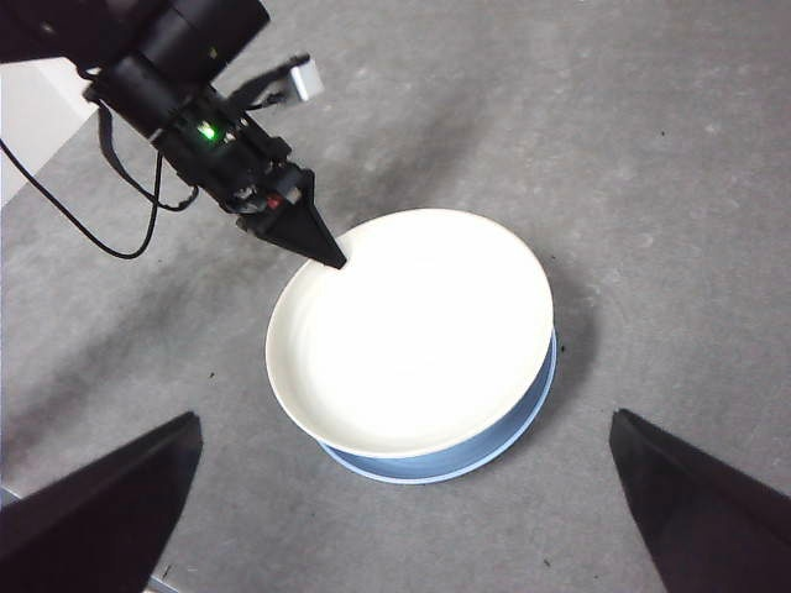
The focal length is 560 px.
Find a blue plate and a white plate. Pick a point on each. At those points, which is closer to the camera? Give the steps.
Blue plate: pixel (520, 425), depth ≈ 36.0 cm
White plate: pixel (414, 328), depth ≈ 41.4 cm
Compare the depths: 36.0 < 41.4
Answer: blue plate
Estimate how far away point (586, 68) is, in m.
0.590
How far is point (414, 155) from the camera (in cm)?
58.8
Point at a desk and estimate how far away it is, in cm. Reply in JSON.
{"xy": [668, 185], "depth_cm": 47.4}
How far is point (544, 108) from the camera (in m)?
0.573
